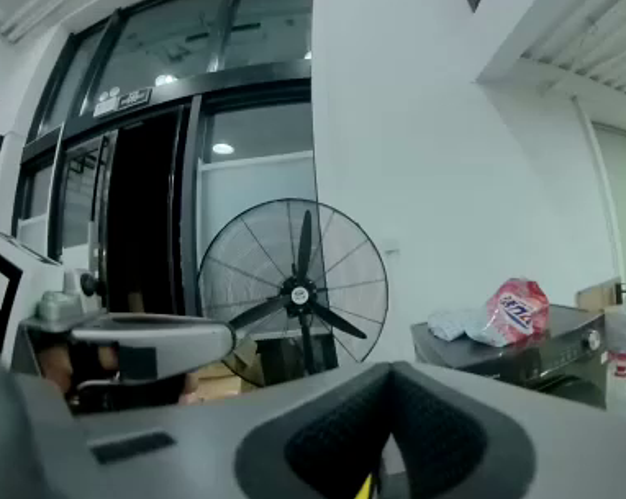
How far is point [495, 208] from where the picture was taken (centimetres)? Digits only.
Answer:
123.4
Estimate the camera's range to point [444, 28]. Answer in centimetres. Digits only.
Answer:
136.1
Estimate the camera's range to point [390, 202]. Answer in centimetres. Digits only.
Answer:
132.4
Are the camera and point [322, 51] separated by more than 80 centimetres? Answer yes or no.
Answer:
yes
